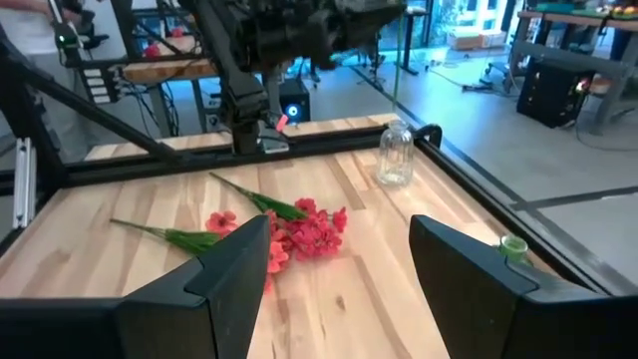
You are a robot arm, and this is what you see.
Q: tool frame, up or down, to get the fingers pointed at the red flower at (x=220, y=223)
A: It's down.
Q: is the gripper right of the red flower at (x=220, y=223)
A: yes
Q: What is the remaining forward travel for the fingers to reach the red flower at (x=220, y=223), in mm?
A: Close to 254 mm.
